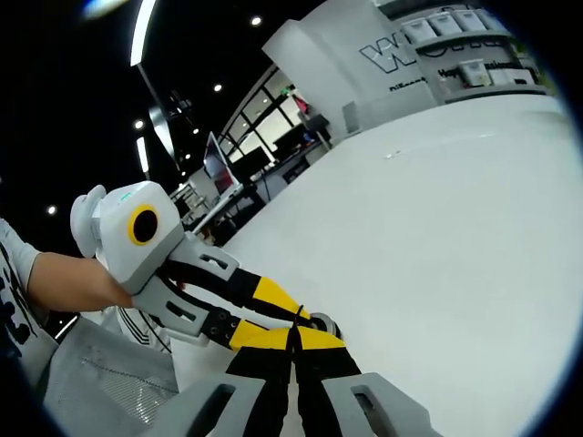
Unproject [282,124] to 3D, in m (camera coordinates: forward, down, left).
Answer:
(3.138, -1.971, 0.199)

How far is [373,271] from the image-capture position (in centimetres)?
16.7

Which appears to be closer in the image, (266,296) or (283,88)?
(266,296)

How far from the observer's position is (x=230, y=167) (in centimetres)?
62.0

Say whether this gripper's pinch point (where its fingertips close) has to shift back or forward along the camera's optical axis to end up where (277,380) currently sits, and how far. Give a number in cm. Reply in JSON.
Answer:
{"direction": "back", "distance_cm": 6.9}

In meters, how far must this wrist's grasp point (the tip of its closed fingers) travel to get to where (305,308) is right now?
0.058

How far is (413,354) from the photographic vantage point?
0.281 ft

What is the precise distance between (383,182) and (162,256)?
0.329 meters

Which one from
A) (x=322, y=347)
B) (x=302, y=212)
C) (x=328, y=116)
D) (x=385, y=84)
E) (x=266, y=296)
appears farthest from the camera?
(x=328, y=116)

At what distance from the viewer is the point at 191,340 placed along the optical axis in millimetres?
103

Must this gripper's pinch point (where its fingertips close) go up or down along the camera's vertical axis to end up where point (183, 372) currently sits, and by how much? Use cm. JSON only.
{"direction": "down", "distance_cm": 13.4}

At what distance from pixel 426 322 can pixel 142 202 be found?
0.204m

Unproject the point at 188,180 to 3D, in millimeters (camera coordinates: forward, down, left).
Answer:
(4355, -1330, 2741)

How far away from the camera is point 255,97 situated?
2990 mm

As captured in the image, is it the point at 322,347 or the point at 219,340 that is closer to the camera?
the point at 322,347

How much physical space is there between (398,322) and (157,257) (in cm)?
18.1

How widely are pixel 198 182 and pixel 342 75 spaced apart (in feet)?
14.017

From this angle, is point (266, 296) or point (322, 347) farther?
point (266, 296)

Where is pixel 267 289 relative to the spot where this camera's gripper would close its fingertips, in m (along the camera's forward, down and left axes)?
(0.015, -0.018, 0.024)

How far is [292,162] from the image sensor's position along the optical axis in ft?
6.444

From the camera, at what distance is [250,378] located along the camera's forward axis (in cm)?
5.2

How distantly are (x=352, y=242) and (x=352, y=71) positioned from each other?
2.222 m

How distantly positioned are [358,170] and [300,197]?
0.177 metres

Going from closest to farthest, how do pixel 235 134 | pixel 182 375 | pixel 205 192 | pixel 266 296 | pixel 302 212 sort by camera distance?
pixel 266 296, pixel 182 375, pixel 302 212, pixel 235 134, pixel 205 192

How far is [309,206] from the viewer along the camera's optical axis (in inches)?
16.54

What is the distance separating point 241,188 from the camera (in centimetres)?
65.5

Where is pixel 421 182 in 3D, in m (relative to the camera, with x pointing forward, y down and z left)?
(0.229, -0.071, -0.185)
